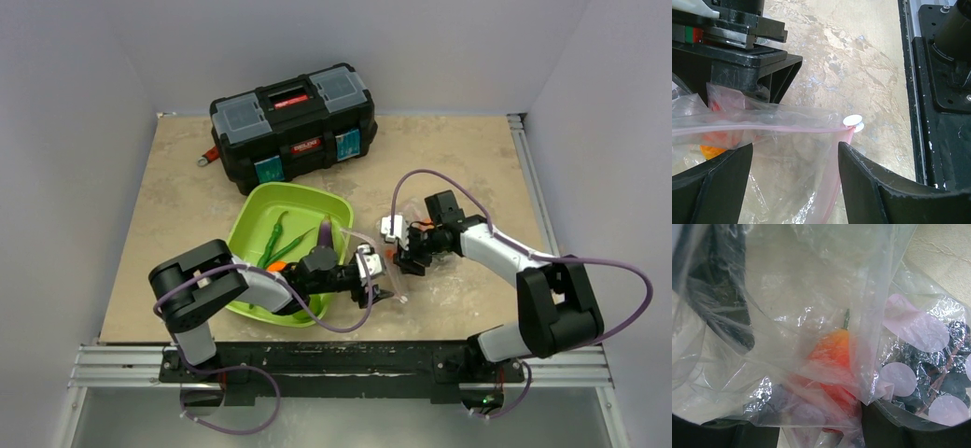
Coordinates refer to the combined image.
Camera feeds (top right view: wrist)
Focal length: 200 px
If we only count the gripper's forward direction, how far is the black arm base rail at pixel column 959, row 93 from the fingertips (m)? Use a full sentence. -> Measured along the approach axis, the fingertips are short of the black arm base rail at pixel column 959, row 93 by 0.098 m.
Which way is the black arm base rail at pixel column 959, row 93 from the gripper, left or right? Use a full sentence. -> The black arm base rail at pixel column 959, row 93 is positioned to the gripper's right.
